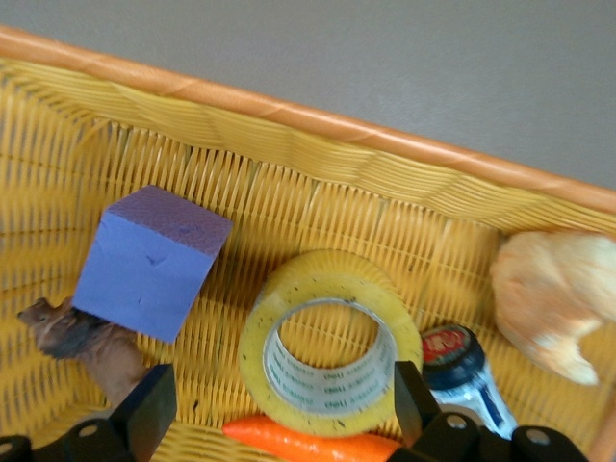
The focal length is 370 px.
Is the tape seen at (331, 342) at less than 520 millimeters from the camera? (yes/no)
yes
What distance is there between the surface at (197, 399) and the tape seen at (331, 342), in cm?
Estimated: 11.3 centimeters.
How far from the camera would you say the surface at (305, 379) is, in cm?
About 26.4 centimeters.
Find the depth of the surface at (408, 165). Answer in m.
It's about 0.185 meters away.
